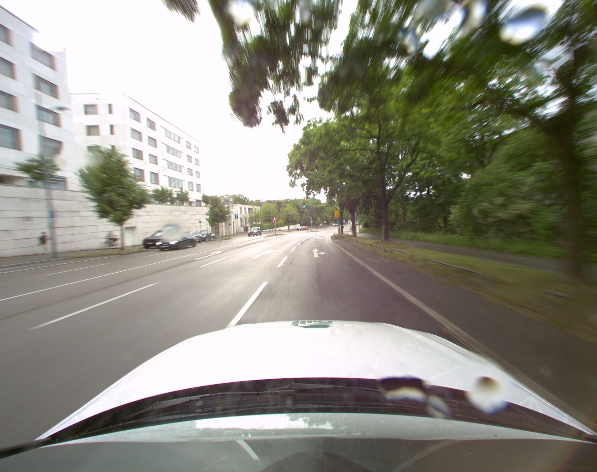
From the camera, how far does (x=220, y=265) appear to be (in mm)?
10828

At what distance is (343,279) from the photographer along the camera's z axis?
7202 mm

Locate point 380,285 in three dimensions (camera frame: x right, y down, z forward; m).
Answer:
(2.13, 1.25, 6.41)

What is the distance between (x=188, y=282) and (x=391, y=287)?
5.71 metres

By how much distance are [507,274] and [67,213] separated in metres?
30.8

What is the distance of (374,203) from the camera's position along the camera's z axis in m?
37.2

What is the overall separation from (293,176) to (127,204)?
1577 cm

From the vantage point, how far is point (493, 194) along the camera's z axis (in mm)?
12040

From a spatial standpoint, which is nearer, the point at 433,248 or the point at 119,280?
the point at 119,280

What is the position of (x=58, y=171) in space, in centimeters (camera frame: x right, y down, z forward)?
(-2121, -566, 2285)

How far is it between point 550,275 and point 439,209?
23852 mm

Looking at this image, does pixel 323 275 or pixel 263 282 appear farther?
pixel 323 275

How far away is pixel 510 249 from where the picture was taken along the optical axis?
10938 millimetres

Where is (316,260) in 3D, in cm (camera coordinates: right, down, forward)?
(83, 110, 1145)

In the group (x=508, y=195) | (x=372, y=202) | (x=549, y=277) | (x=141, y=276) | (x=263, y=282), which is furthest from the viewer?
(x=372, y=202)

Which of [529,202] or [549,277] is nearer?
[549,277]

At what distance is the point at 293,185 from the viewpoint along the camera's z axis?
93.1ft

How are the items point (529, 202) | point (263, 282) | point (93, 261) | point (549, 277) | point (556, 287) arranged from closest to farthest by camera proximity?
point (556, 287) < point (549, 277) < point (263, 282) < point (93, 261) < point (529, 202)

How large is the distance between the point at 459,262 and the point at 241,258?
974cm

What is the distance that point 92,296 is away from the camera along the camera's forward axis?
6.40 metres

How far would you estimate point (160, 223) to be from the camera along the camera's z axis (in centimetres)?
3664

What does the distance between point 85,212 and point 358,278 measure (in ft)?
93.6

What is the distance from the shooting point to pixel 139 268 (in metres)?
11.2
